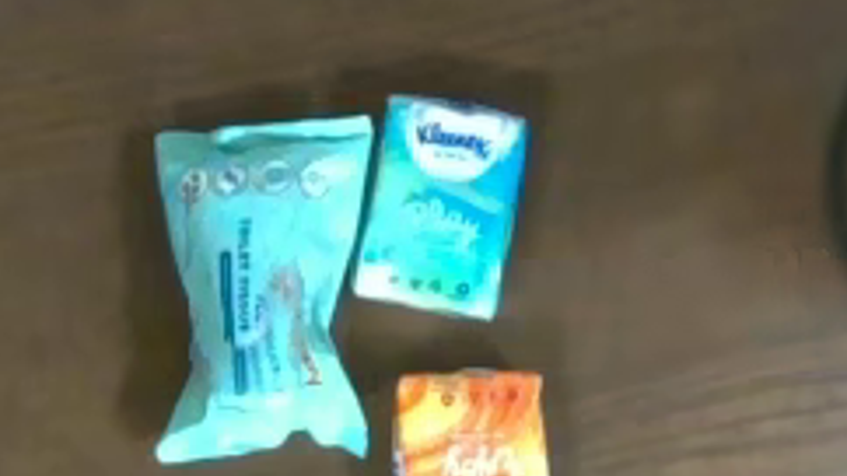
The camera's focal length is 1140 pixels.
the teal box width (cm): 5.1
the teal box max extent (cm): 7.4
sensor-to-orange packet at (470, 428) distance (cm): 40.6
